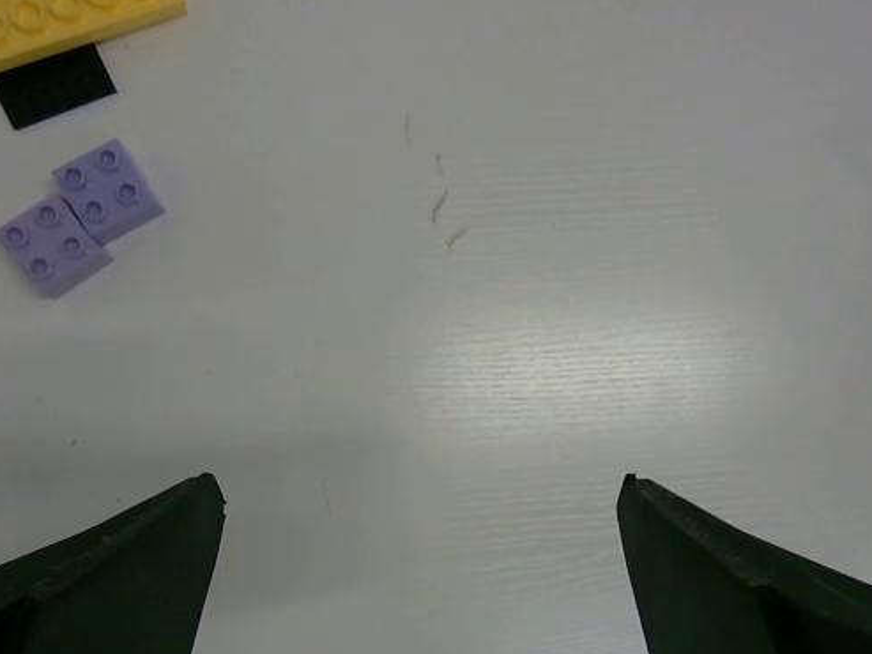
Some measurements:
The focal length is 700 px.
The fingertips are 188 millimetres off the tabletop.
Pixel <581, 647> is 0 millimetres above the tabletop.
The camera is 336 millimetres above the tabletop.
